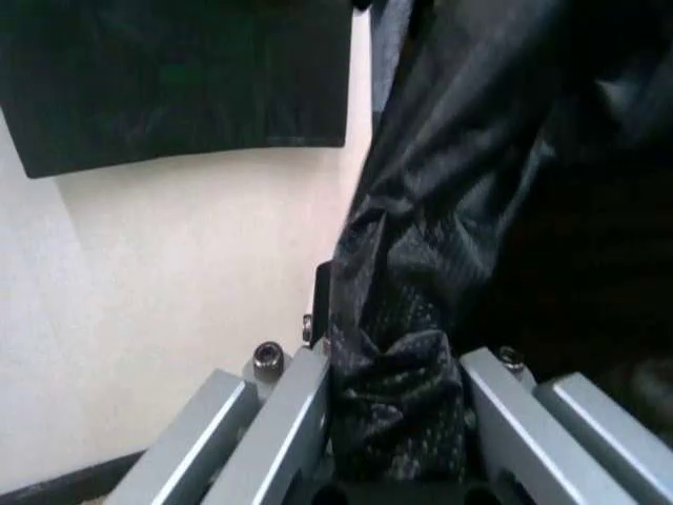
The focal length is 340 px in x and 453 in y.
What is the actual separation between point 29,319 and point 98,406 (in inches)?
5.21

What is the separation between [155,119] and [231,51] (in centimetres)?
8.9

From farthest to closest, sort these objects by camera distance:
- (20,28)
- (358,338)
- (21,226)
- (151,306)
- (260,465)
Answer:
(151,306), (21,226), (20,28), (358,338), (260,465)

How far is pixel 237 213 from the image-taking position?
42.2cm

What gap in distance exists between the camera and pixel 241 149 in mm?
393

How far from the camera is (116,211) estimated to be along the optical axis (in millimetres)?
374

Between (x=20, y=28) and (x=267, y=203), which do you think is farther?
(x=267, y=203)

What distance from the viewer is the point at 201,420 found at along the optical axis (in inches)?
2.82

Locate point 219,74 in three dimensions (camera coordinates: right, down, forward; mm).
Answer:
(-113, -130, 330)

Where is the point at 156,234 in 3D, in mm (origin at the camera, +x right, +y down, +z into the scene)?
(-212, -17, 399)

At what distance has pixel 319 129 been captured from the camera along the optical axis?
1.260 feet

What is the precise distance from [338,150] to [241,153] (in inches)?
4.69

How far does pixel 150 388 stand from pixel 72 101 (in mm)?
313

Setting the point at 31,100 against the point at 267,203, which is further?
the point at 267,203

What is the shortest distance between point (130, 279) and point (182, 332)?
0.09 m

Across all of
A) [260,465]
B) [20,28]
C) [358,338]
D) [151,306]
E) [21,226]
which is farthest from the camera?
[151,306]

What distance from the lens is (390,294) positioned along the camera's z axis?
8.5cm

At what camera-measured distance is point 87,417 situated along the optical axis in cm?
47.1

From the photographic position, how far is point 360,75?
0.40 metres

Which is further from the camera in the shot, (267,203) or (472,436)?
(267,203)

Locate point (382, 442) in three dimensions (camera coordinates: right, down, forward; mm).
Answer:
(11, 33, 79)

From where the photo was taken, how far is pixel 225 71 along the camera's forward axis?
331mm
